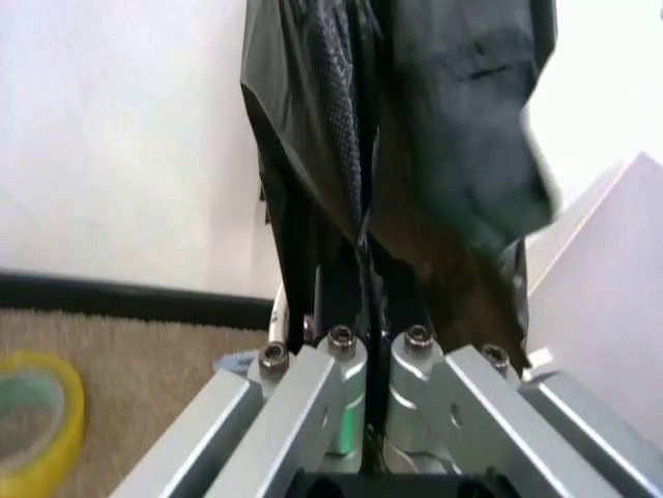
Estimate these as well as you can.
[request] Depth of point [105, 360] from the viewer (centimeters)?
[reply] ~45.0 cm
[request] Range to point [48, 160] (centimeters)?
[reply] ~36.2 cm
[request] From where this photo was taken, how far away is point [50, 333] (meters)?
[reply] ~0.442 m
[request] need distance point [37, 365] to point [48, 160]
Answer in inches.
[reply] ~6.9 in
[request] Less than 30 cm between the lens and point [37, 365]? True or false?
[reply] False
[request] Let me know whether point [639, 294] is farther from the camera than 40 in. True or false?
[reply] False
